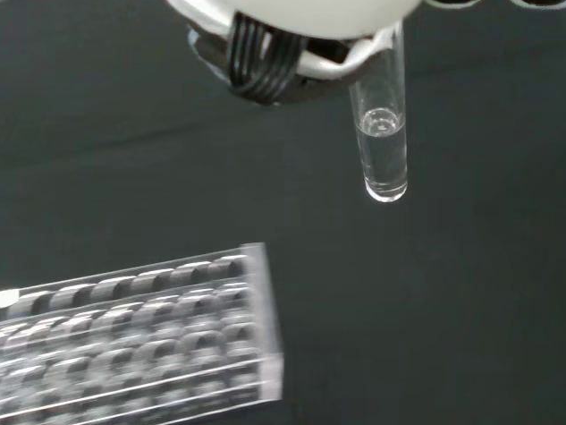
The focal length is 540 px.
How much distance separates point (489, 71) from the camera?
1.937ft

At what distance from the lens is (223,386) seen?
0.377m

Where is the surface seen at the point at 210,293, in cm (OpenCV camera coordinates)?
(-5.6, 6.2, 42.0)

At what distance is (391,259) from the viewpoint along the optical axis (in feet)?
1.459

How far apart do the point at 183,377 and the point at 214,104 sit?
288 mm

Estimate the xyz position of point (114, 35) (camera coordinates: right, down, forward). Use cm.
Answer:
(-19.1, -20.2, 62.9)

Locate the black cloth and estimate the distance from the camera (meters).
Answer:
(462, 293), 0.426 meters

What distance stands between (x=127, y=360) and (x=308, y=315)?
133 millimetres

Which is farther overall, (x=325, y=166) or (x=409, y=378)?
(x=325, y=166)

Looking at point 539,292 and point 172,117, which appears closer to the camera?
point 539,292

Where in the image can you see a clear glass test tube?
[383, 140]

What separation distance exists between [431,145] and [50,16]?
1.524 feet

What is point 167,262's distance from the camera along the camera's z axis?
0.438 metres

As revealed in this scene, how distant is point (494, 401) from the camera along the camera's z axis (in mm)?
375

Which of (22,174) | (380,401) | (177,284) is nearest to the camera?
(380,401)

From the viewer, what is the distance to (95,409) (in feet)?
1.198

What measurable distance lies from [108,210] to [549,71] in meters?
0.474

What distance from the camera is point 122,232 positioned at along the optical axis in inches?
18.05

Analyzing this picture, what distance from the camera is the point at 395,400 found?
37.4 cm
